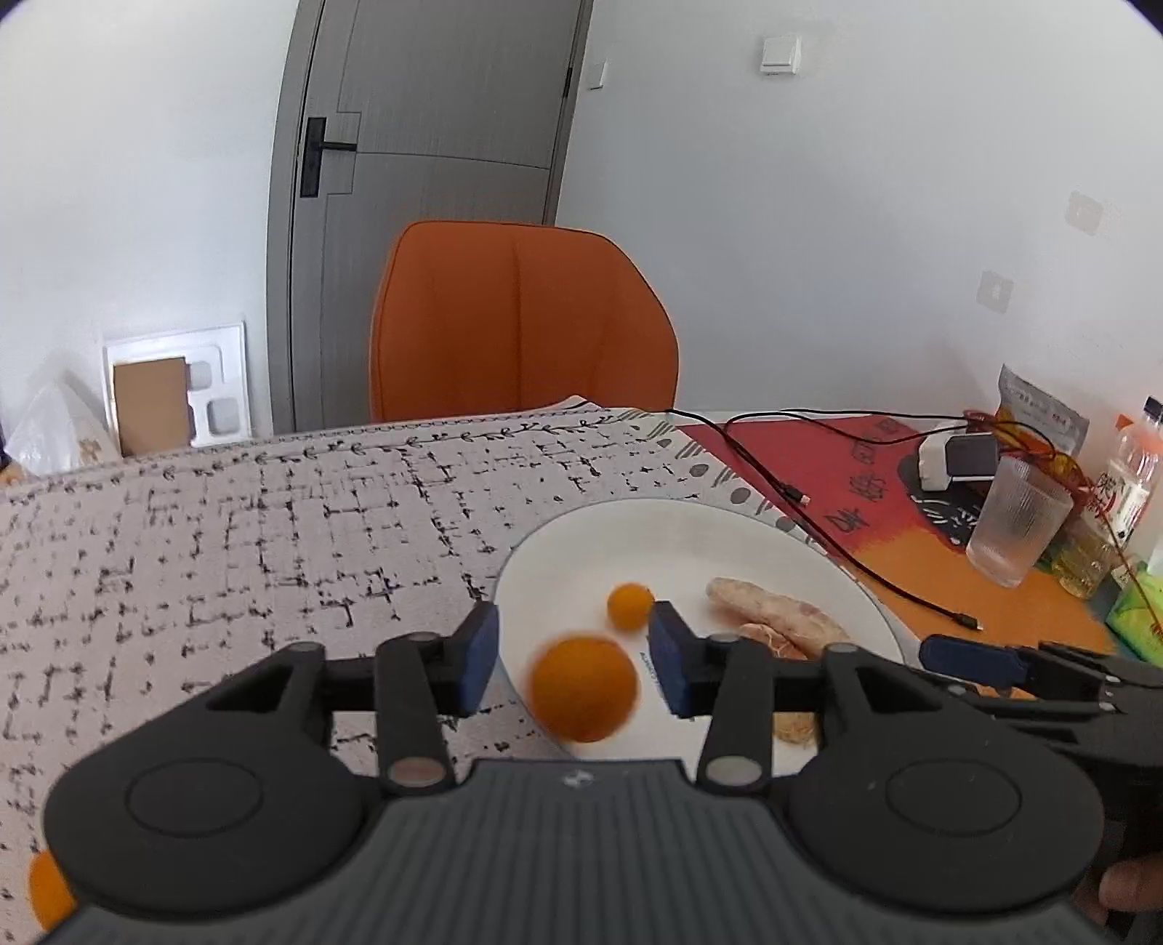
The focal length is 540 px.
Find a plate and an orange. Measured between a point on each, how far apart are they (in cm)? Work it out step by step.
Plate: at (554, 582), depth ≈ 26.9 cm
Orange: at (627, 605), depth ≈ 26.2 cm
Gap in the image plane ≈ 3.7 cm
Depth gap = 26.9 − 26.2 = 0.7 cm
Total distance = √(gap in the image plane² + depth gap²) = √(3.7² + 0.7²) = 3.8 cm
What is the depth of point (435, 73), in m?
1.177
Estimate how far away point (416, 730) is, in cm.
6.9
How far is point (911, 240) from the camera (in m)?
0.683
